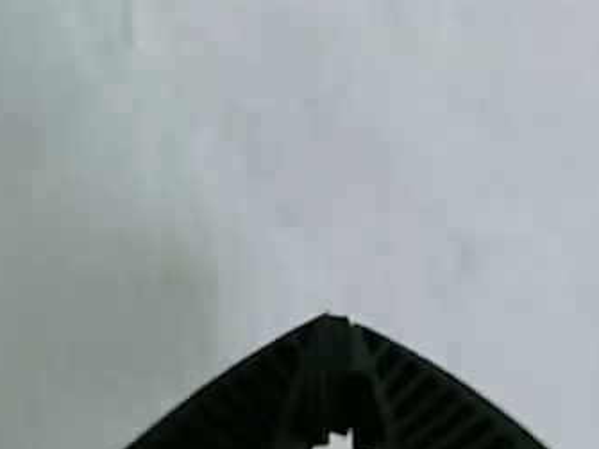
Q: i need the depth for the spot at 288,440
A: ~109 millimetres
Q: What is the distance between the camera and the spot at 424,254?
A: ~198 millimetres
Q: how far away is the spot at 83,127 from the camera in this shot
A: ~221 millimetres
